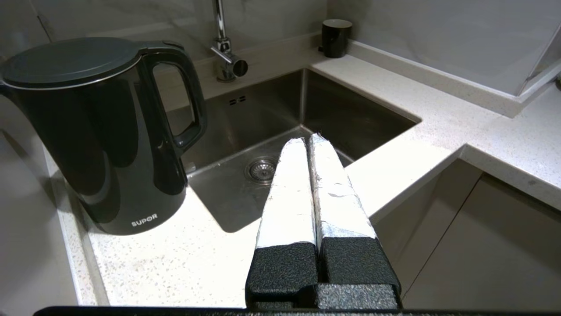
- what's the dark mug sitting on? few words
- the countertop, by the sink
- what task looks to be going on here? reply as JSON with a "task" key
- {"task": "gripper working at a kitchen counter, possibly about to handle the kettle"}
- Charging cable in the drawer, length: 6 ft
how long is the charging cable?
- 6 ft
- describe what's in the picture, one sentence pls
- A two-fingered gripper with white-wrapped tips reaches over a pale speckled counter with a dark Supor kettle, a metal sink with a faucet, and a dark mug in the back corner.
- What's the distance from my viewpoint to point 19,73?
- Approx. 26.5 cm.
